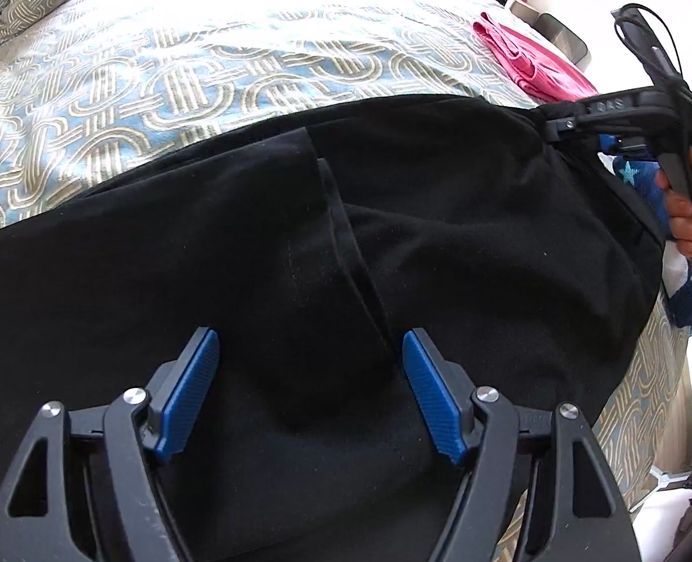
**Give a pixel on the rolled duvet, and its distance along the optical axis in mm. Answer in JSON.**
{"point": null, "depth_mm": null}

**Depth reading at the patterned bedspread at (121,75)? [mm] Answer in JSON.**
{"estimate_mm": 167}

